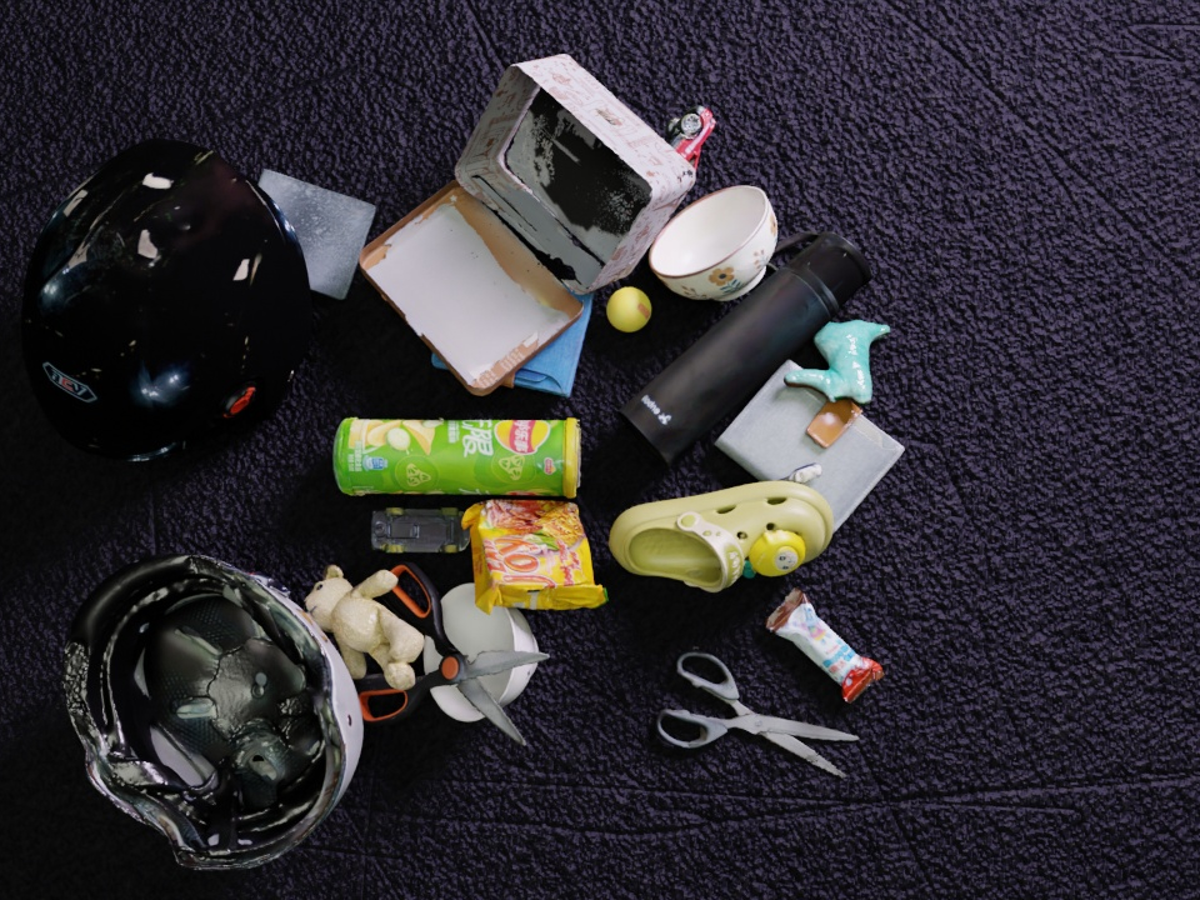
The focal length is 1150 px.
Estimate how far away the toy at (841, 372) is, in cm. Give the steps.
Edge pixels: (785, 375), (872, 399)
Real span ≈ 7.8 cm
Span in the image = √((872 − 785)² + (399 − 375)²) = 90 px
Distance = focal length × real span ÷ span in the image = 1150 × 7.8 ÷ 90 = 99.7 cm
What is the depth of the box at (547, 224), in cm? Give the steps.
Edge pixels: (626, 104), (420, 338)
Real span ≈ 27.5 cm
Span in the image = √((626 − 420)² + (338 − 104)²) = 312 px
Distance = focal length × real span ÷ span in the image = 1150 × 27.5 ÷ 312 = 101.4 cm
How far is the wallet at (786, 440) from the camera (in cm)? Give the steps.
Edge pixels: (749, 401), (868, 493)
Real span ≈ 13.3 cm
Span in the image = √((868 − 749)² + (493 − 401)²) = 150 px
Distance = focal length × real span ÷ span in the image = 1150 × 13.3 ÷ 150 = 102.0 cm
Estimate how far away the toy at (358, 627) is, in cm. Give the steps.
Edge pixels: (329, 566), (411, 688)
Real span ≈ 12.9 cm
Span in the image = √((411 − 329)² + (688 − 566)²) = 147 px
Distance = focal length × real span ÷ span in the image = 1150 × 12.9 ÷ 147 = 100.9 cm
